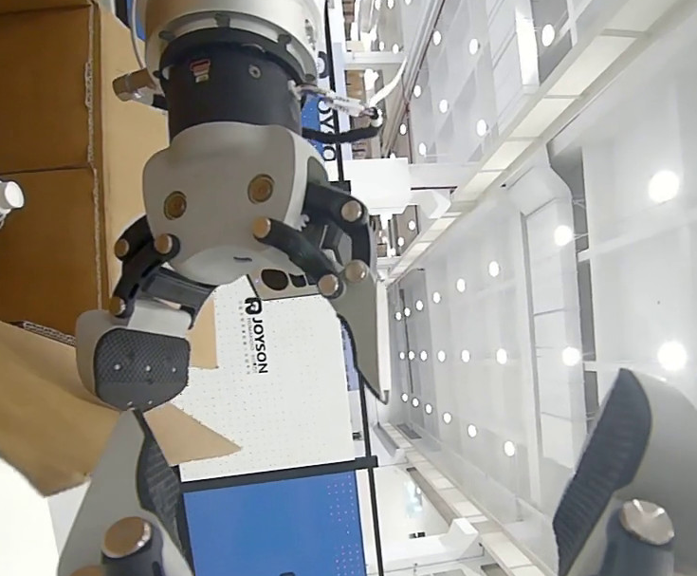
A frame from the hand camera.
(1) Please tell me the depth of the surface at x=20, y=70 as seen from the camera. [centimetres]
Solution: The camera is 40.1cm from the surface at x=20, y=70.
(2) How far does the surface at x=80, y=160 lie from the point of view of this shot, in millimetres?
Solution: That's 383mm.
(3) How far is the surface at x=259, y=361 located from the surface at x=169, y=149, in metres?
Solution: About 2.347m, straight-line.
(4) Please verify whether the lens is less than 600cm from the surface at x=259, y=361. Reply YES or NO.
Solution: YES
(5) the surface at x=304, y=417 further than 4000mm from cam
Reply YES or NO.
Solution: NO
